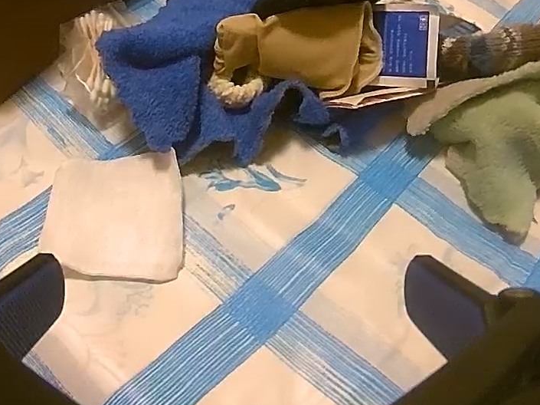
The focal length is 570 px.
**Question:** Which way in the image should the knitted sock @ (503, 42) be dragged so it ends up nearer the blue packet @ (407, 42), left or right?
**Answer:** Left

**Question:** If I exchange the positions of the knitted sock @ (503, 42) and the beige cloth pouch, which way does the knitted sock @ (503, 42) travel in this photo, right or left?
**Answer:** Left

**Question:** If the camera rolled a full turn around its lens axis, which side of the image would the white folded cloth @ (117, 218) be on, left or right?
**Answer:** Left

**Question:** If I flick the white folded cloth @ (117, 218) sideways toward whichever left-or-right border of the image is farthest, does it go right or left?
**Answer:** Right

